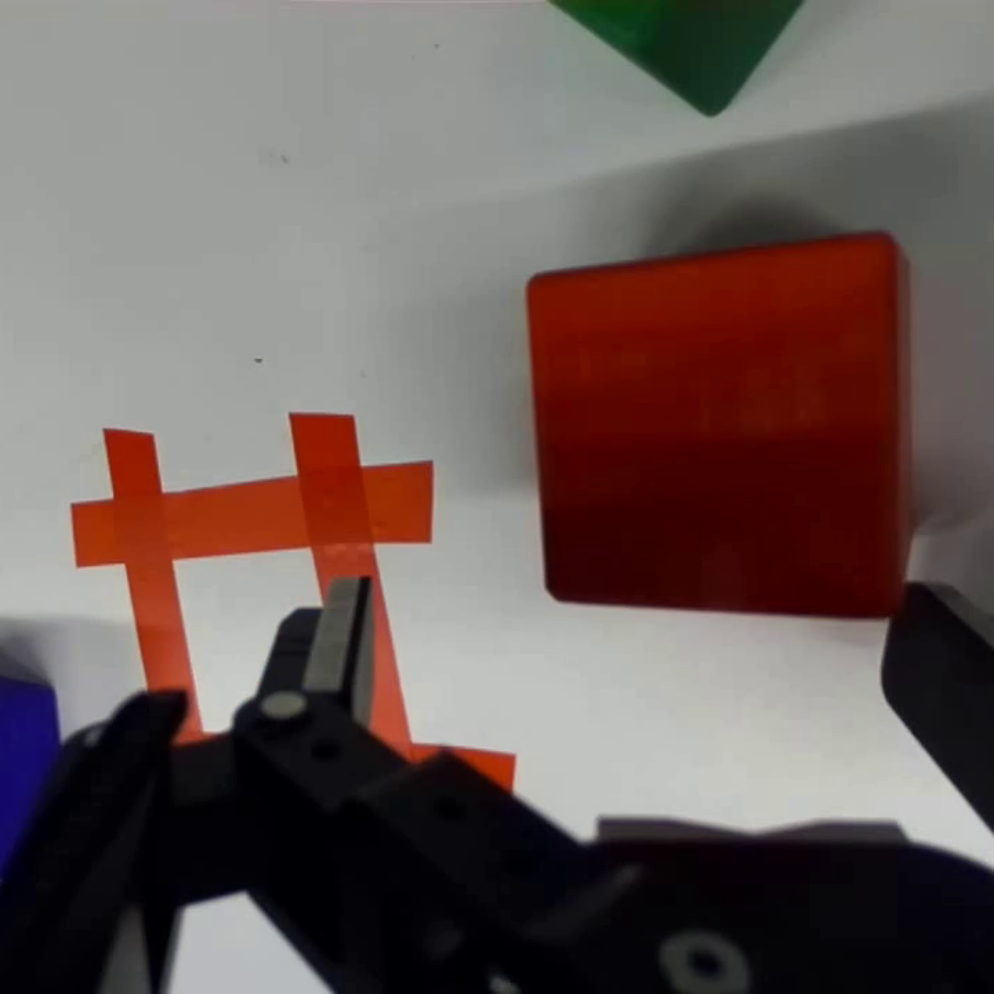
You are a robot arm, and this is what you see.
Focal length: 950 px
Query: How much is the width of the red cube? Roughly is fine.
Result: 5 cm
